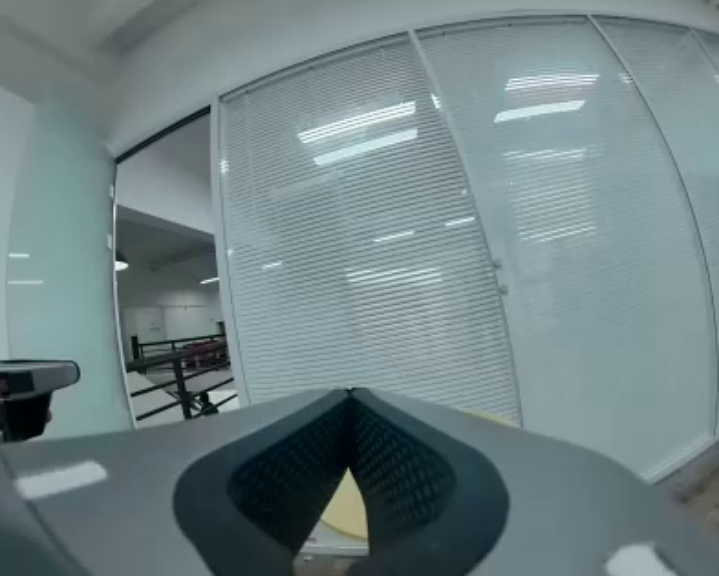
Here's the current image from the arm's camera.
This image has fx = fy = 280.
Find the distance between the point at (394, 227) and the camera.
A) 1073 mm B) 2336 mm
A) 1073 mm
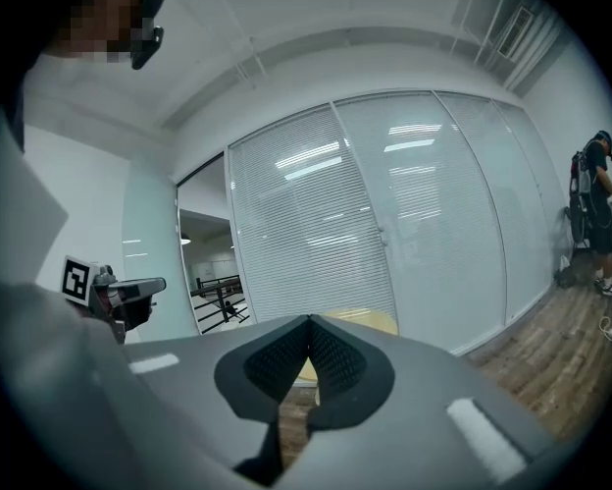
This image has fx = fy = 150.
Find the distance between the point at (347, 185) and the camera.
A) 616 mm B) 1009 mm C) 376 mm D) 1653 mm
B) 1009 mm
